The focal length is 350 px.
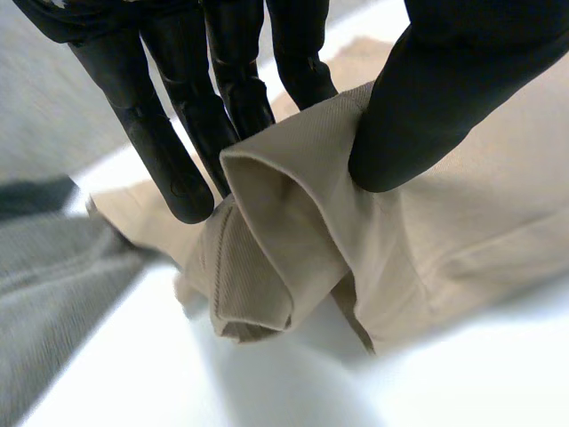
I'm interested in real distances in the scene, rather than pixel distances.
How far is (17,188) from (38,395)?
0.36 meters

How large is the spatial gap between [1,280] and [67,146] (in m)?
0.39

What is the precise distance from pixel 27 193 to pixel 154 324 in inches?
14.62

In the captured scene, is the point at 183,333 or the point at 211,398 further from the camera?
the point at 183,333

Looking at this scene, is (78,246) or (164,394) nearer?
(164,394)

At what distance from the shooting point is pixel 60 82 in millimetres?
556

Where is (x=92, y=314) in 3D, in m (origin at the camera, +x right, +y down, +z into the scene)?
(-0.157, 0.080, 0.283)

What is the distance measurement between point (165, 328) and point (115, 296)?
0.221 ft

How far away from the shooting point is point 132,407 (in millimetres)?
221

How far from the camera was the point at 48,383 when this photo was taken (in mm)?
254

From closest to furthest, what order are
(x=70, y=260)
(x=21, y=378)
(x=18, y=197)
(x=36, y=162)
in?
(x=21, y=378) < (x=70, y=260) < (x=18, y=197) < (x=36, y=162)

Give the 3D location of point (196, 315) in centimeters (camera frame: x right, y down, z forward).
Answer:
(-6.7, 7.4, 26.0)

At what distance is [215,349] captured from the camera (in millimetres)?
235

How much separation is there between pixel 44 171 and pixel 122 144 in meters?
0.13

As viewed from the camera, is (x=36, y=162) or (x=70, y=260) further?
(x=36, y=162)

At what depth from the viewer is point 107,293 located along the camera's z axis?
0.29 meters

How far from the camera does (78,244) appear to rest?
1.002 feet

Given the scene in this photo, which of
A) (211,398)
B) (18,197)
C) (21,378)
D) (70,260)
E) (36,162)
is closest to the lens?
(211,398)

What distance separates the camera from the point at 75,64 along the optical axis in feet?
1.84

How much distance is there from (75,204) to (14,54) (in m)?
0.24

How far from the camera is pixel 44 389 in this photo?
0.25 metres

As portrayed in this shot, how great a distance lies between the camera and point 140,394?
0.745ft

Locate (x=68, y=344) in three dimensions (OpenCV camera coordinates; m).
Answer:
(-0.169, 0.099, 0.268)
